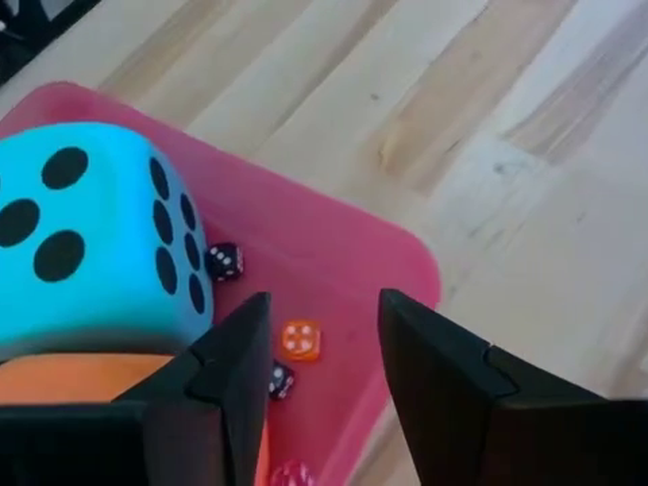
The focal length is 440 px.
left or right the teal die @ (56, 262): left
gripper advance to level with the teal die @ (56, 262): 2.5 cm
